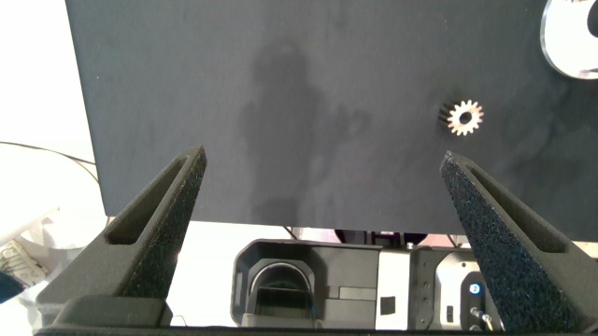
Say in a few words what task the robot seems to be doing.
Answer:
picking up a small part
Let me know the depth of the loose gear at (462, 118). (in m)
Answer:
0.364 metres.
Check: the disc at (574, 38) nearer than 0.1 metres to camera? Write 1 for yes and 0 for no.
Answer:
0
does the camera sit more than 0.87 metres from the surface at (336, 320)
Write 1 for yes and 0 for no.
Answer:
0
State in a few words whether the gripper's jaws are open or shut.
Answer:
wide open
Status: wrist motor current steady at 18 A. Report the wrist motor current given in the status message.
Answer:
The wrist motor current is 18 A.
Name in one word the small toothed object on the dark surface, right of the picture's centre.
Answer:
gear
